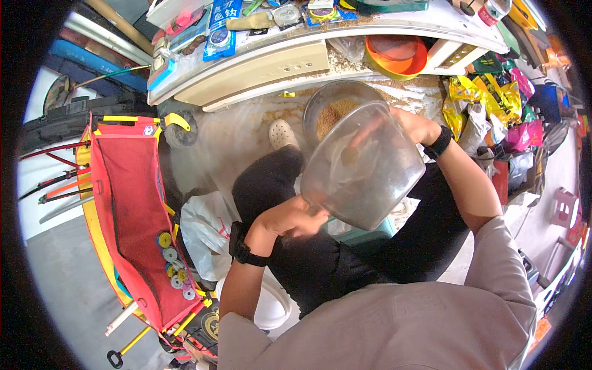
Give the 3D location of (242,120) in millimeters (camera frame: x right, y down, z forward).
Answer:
(-299, -285, 822)

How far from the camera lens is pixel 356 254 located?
16.19 inches

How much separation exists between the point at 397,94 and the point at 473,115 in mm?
377

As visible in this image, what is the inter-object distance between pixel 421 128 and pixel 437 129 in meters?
0.03

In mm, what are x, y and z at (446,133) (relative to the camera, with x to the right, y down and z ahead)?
(224, -76, 234)

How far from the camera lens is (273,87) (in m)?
0.72

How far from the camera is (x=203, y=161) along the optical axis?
87.6 cm

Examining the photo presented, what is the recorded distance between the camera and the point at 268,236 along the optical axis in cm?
31.4

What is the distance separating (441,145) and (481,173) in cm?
10.1

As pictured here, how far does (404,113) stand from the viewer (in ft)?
0.82

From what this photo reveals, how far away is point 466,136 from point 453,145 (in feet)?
2.04

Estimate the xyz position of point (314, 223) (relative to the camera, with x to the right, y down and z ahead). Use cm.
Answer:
(1.3, 6.8, 29.8)

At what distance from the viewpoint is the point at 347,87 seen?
648mm

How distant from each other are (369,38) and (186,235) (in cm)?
120.8

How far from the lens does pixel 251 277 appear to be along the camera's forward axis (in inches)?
11.72

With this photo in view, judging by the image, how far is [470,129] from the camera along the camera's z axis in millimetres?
576

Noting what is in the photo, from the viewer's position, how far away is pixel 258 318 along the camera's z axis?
0.58 m

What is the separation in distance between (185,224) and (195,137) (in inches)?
18.21
